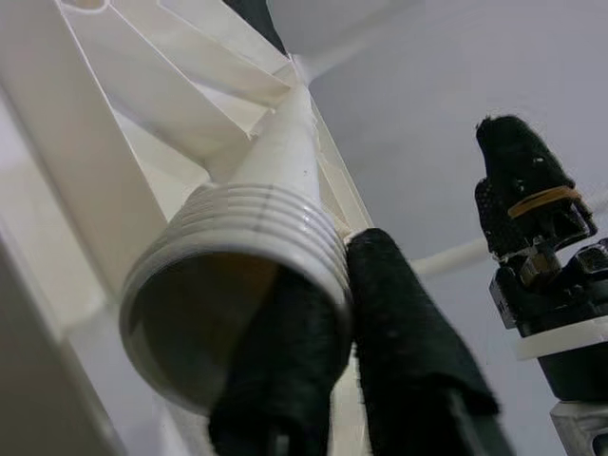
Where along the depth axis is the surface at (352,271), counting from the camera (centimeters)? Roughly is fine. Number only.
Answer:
8
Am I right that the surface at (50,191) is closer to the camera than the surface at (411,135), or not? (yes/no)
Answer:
Yes.
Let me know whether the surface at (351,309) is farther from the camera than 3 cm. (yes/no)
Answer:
Yes.
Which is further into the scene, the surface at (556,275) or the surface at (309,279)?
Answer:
surface at (556,275)
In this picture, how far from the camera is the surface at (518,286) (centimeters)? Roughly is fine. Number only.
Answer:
21
